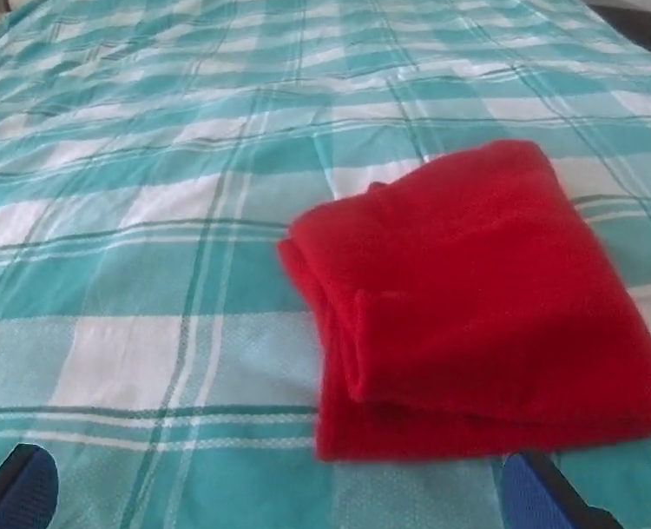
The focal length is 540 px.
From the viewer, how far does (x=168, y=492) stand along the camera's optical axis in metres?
0.226

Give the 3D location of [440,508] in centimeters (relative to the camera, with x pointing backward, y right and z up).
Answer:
(-20.7, 5.0, -10.2)

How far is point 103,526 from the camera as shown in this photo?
0.685ft

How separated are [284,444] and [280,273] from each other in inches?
5.20

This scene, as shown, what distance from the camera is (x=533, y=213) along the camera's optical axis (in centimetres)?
32.3

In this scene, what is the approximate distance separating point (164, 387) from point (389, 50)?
678mm

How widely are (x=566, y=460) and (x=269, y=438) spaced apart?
5.58 inches

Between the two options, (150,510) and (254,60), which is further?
(254,60)

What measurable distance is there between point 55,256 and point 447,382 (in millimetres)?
316

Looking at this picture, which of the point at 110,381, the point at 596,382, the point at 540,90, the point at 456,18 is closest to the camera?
the point at 596,382

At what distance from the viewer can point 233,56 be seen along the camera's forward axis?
891 mm

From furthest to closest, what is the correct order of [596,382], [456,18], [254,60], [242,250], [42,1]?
[42,1], [456,18], [254,60], [242,250], [596,382]

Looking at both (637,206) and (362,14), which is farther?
(362,14)

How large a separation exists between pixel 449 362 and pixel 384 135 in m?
0.313

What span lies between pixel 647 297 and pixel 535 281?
0.352 feet

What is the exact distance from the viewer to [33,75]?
1041mm

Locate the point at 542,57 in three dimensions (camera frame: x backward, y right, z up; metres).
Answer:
(-0.718, 0.329, 0.310)

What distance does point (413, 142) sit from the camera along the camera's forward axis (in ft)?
1.544

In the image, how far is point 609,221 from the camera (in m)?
0.361

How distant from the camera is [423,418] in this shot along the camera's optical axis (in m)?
0.228

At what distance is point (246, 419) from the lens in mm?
260

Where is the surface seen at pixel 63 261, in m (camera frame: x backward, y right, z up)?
(-0.378, -0.199, 0.005)

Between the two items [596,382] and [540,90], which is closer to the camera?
[596,382]
